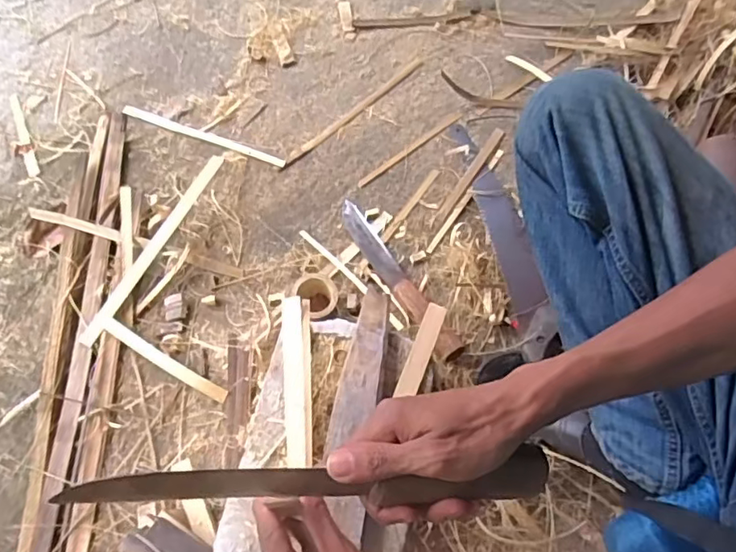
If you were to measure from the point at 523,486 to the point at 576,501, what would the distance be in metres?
0.327

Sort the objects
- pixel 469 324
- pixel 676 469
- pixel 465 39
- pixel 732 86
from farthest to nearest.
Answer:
pixel 465 39 → pixel 732 86 → pixel 469 324 → pixel 676 469

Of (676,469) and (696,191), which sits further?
(676,469)

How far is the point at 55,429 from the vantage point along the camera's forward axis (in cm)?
71.5

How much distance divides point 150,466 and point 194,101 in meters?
0.634

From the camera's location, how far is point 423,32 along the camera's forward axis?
1052mm

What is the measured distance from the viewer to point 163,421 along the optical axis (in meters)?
0.739

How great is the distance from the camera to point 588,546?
634mm

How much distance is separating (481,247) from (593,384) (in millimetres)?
483

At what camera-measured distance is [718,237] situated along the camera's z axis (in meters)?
0.467

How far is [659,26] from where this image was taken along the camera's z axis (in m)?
0.971

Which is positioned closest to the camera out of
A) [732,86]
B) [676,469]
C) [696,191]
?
[696,191]

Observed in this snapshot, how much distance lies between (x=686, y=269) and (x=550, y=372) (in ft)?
0.650

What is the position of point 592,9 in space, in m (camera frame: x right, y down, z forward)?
(0.417, -0.496, 1.034)

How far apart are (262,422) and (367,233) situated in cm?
33.9

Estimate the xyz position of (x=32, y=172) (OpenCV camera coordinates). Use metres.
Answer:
(-0.578, -0.178, 0.958)

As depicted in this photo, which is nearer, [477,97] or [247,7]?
[477,97]

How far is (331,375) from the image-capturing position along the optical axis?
2.162ft

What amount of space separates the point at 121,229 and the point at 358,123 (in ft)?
1.396

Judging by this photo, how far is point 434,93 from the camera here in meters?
0.983

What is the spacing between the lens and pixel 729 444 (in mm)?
467

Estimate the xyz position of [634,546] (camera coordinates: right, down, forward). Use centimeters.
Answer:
(24.6, 24.9, 51.2)

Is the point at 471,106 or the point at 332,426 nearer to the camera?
the point at 332,426
